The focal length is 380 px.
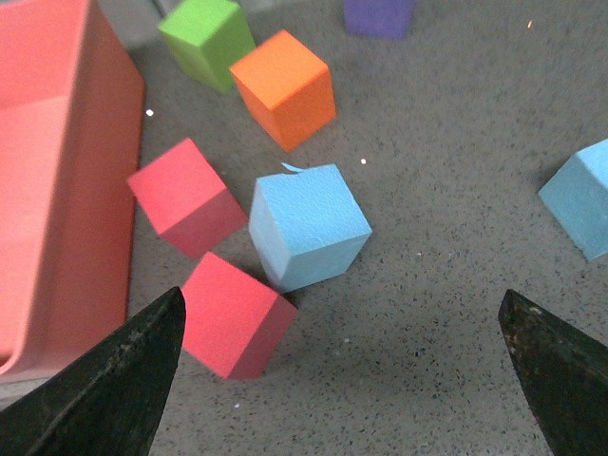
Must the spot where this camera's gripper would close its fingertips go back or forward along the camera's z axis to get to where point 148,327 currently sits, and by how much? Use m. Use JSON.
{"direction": "back", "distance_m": 0.022}

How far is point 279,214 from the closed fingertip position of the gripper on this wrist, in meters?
0.136

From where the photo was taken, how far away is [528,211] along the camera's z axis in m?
0.285

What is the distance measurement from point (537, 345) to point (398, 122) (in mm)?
282

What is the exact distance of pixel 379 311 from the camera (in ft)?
0.904

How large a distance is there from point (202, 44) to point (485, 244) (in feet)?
0.954

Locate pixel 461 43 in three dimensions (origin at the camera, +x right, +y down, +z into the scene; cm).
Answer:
(15.1, -18.2, 35.9)

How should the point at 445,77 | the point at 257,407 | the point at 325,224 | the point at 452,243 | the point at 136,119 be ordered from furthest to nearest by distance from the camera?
1. the point at 136,119
2. the point at 445,77
3. the point at 452,243
4. the point at 257,407
5. the point at 325,224

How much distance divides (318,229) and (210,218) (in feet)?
0.312

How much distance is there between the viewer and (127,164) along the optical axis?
13.63 inches

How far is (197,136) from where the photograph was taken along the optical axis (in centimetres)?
37.0

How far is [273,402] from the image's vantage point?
0.264m

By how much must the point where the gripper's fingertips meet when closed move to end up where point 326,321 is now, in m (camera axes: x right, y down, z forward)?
(0.007, 0.046, 0.177)

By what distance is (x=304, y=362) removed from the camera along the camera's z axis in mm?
271

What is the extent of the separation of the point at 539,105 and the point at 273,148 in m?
0.231

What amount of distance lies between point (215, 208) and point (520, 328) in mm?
226

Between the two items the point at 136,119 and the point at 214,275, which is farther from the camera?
the point at 136,119

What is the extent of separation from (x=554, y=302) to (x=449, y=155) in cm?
13.6

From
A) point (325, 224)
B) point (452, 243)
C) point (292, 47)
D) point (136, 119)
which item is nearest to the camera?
point (325, 224)

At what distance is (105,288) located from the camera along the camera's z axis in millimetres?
285

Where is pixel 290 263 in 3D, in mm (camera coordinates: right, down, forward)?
(-8, 18, 229)

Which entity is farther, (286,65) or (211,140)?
(211,140)

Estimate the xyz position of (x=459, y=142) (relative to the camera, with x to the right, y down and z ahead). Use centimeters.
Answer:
(13.1, -7.7, 31.8)

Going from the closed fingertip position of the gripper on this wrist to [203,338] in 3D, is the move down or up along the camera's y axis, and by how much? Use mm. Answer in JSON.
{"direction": "down", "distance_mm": 46}

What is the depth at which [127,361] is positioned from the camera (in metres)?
0.071

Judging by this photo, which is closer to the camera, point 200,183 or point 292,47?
point 200,183

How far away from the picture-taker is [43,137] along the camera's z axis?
16.11 inches
